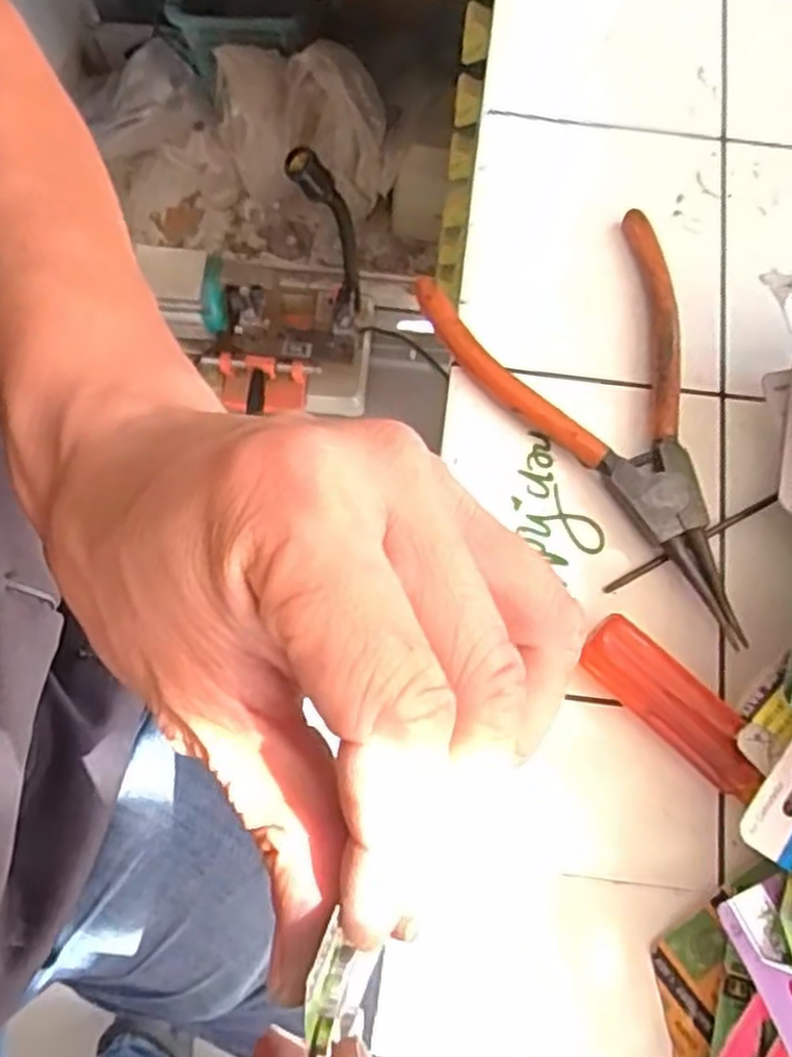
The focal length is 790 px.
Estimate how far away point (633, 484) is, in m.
0.278
